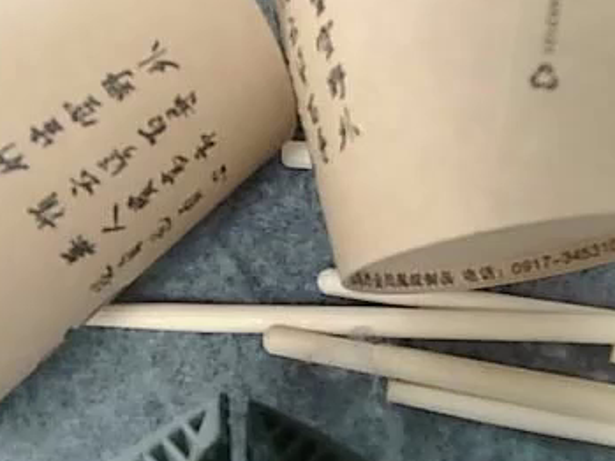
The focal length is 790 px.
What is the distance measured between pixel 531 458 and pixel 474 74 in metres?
0.08

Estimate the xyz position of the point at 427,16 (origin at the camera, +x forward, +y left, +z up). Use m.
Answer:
(0.105, -0.015, 0.027)

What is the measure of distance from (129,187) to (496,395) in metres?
0.08

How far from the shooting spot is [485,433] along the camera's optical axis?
14.7 centimetres

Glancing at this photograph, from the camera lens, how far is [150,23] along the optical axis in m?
0.12

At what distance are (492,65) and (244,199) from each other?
0.08 metres

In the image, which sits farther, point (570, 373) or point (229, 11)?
point (570, 373)

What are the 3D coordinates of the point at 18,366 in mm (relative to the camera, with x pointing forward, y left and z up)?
(123, 45, -21)

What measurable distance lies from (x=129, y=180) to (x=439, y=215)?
0.05 m

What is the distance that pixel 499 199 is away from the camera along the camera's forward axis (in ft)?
0.33

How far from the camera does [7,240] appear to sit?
4.31 inches

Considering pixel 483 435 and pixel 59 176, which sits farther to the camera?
pixel 483 435

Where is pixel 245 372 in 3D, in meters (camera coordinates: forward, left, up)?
(0.154, 0.012, -0.028)

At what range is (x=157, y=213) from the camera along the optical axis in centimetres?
12.6

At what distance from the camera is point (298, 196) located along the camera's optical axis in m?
0.17

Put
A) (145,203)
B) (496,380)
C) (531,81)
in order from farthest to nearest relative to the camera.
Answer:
(496,380) → (145,203) → (531,81)

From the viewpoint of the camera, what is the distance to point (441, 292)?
0.15 m

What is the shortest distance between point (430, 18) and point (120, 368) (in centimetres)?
9.2

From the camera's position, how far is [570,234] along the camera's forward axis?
0.11 m

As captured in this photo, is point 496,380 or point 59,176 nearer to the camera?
point 59,176

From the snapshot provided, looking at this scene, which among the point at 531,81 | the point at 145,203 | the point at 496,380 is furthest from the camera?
the point at 496,380

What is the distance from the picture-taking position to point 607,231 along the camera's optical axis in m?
0.11
